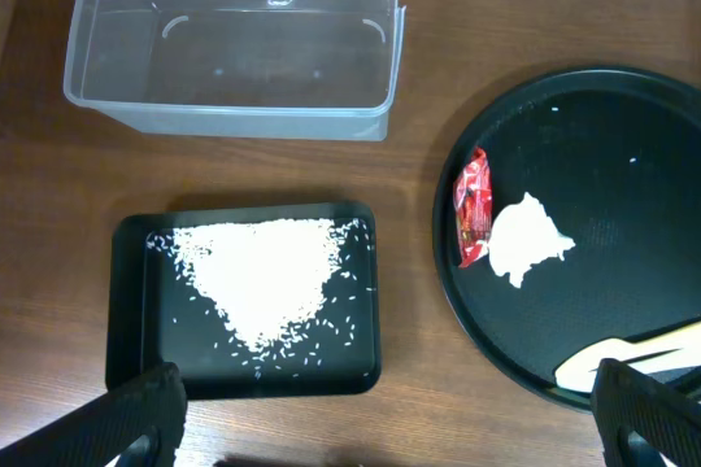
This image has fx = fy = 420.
**Question:** If you push the red snack wrapper toward the centre of the photo, on which side of it are you, left or right? Format: JSON
**Answer:** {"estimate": "right"}

**Question:** Which half of the photo, left or right, would you crop off to keep the red snack wrapper? Format: JSON
**Answer:** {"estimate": "left"}

**Question:** One statement says the black tray @ (161, 328) is right of the image centre; another says it is left. Which should be rejected, the first or the second? Format: JSON
**Answer:** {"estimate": "the first"}

